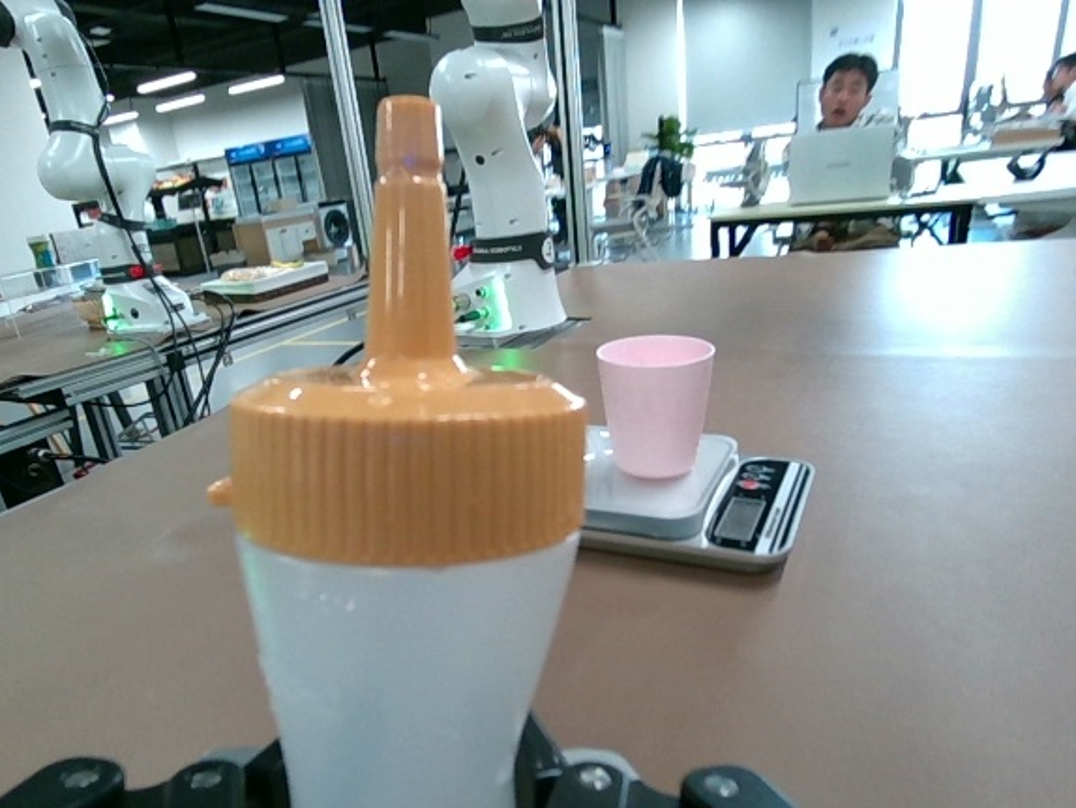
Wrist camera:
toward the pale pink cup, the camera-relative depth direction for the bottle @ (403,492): farther
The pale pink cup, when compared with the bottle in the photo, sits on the right.
